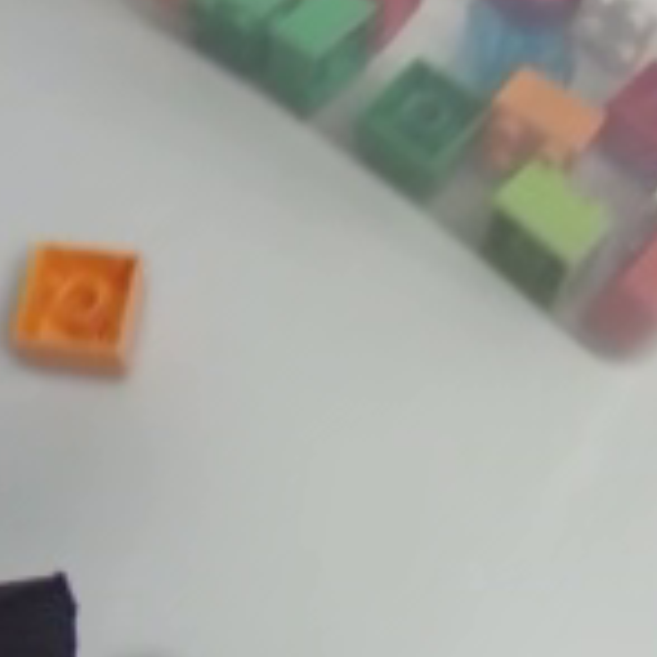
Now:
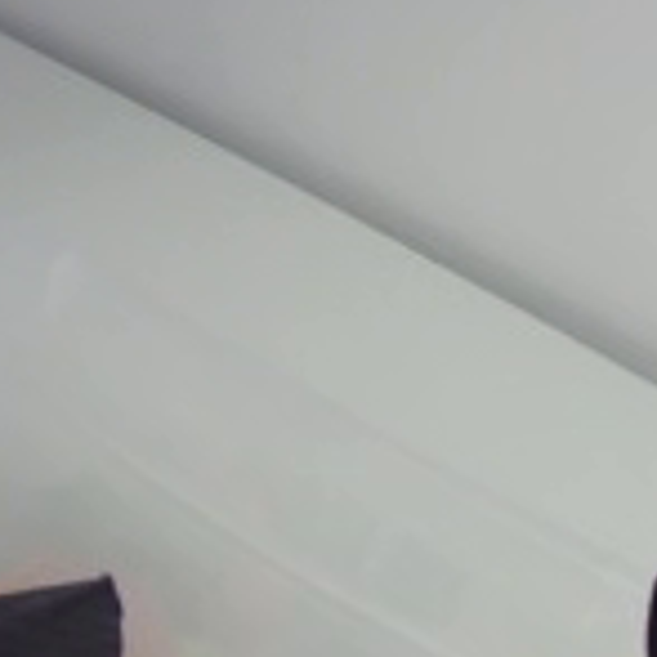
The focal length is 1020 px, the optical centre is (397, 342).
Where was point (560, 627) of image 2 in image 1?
out of view
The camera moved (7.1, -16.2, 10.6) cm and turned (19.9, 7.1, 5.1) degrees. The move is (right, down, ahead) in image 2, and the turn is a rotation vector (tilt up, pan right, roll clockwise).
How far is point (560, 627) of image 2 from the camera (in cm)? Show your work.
Same point in image 1: out of view, so can't triangulate
Depth by eye ≈ 19.9 cm
